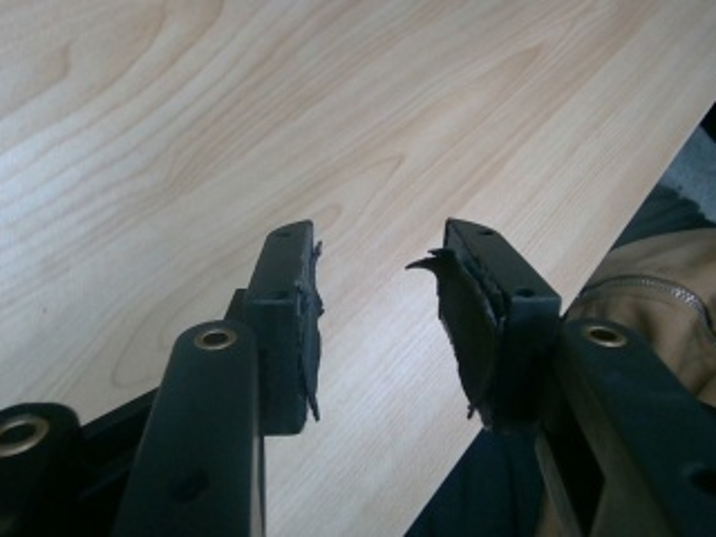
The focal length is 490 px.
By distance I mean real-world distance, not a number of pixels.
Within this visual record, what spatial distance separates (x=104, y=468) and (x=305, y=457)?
14.7 cm

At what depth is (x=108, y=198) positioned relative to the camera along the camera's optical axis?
197 millimetres

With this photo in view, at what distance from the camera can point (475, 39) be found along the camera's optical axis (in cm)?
30.1

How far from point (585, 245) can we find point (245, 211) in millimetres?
201

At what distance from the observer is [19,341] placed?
173mm

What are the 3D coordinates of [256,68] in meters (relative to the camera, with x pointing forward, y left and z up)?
(0.238, 0.050, 0.099)

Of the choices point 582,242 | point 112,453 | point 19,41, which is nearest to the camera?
point 112,453

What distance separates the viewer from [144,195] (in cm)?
20.3

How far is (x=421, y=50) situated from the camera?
282 mm

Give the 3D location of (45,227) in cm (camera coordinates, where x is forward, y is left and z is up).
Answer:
(18.6, 12.2, 1.6)

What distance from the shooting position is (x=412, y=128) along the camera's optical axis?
265 mm

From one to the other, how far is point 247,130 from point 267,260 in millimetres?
152

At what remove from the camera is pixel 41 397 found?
0.562ft

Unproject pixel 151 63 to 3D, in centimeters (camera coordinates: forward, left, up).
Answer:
(21.8, 9.5, 9.4)

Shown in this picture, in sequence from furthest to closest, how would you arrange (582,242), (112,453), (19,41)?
(582,242)
(19,41)
(112,453)

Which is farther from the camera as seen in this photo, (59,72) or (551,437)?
(59,72)

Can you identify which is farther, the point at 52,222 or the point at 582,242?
the point at 582,242

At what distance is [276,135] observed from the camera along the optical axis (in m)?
0.233

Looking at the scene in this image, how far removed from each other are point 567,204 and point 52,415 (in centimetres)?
29.3

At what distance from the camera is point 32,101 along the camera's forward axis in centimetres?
19.5

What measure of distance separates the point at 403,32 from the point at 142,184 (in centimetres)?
17.3

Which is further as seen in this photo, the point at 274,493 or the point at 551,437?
the point at 274,493

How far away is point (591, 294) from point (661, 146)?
119 mm
